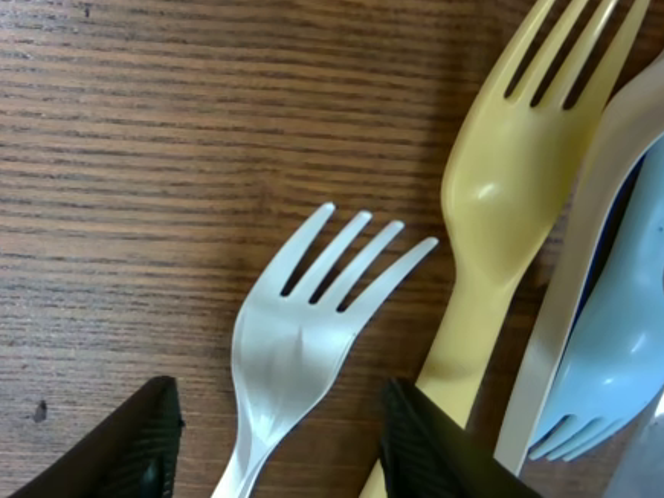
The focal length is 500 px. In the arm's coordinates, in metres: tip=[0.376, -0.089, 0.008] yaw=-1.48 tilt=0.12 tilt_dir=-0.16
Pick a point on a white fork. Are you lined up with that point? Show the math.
White fork: pixel (307, 330)
Going straight down, the gripper lands at: (278, 352)
Offset right in the image ~ 0.007 m
Offset up in the image ~ 0.005 m
Image right, in the arm's axes = (cos(yaw), sin(yaw)) = (cos(-1.48), sin(-1.48)) = (0.091, -0.996)
Image up, in the arm's axes = (-sin(yaw), cos(yaw)) = (0.996, 0.091)
Move = offset right * image right + offset up * image up = 0.007 * (0.091, -0.996) + 0.005 * (0.996, 0.091) = (0.006, -0.007) m
Goal = tip + move = (0.376, -0.089) + (0.006, -0.007) = (0.382, -0.096) m
Length of the move = sqrt(0.006**2 + (-0.007)**2) = 0.009 m
Lined up (within 0.02 m)? 0.009 < 0.02, so yes
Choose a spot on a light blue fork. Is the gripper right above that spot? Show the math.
Light blue fork: pixel (629, 355)
Going straight down, the gripper lands at: (278, 352)
Offset right in the image ~ 0.077 m
Offset up in the image ~ 0.001 m
Image right, in the arm's axes = (cos(yaw), sin(yaw)) = (cos(-1.48), sin(-1.48)) = (0.091, -0.996)
Image up, in the arm's axes = (-sin(yaw), cos(yaw)) = (0.996, 0.091)
Move = offset right * image right + offset up * image up = 0.077 * (0.091, -0.996) + 0.001 * (0.996, 0.091) = (0.008, -0.077) m
Goal = tip + move = (0.376, -0.089) + (0.008, -0.077) = (0.384, -0.166) m
Length of the move = sqrt(0.008**2 + (-0.077)**2) = 0.077 m
Lined up (within 0.02 m)? 0.077 >= 0.02, so no
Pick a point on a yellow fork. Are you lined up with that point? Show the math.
Yellow fork: pixel (513, 193)
Going straight down, the gripper lands at: (278, 352)
Offset right in the image ~ 0.046 m
Offset up in the image ~ 0.037 m
Image right, in the arm's axes = (cos(yaw), sin(yaw)) = (cos(-1.48), sin(-1.48)) = (0.091, -0.996)
Image up, in the arm's axes = (-sin(yaw), cos(yaw)) = (0.996, 0.091)
Move = offset right * image right + offset up * image up = 0.046 * (0.091, -0.996) + 0.037 * (0.996, 0.091) = (0.041, -0.042) m
Goal = tip + move = (0.376, -0.089) + (0.041, -0.042) = (0.417, -0.131) m
Length of the move = sqrt(0.041**2 + (-0.042)**2) = 0.059 m
Lined up (within 0.02 m)? 0.059 >= 0.02, so no
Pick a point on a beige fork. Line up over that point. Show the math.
Beige fork: pixel (651, 115)
Going straight down, the gripper lands at: (278, 352)
Offset right in the image ~ 0.066 m
Offset up in the image ~ 0.053 m
Image right, in the arm's axes = (cos(yaw), sin(yaw)) = (cos(-1.48), sin(-1.48)) = (0.091, -0.996)
Image up, in the arm's axes = (-sin(yaw), cos(yaw)) = (0.996, 0.091)
Move = offset right * image right + offset up * image up = 0.066 * (0.091, -0.996) + 0.053 * (0.996, 0.091) = (0.059, -0.061) m
Goal = tip + move = (0.376, -0.089) + (0.059, -0.061) = (0.435, -0.150) m
Length of the move = sqrt(0.059**2 + (-0.061)**2) = 0.085 m
Lined up before moving (within 0.02 m)? 0.085 >= 0.02, so no
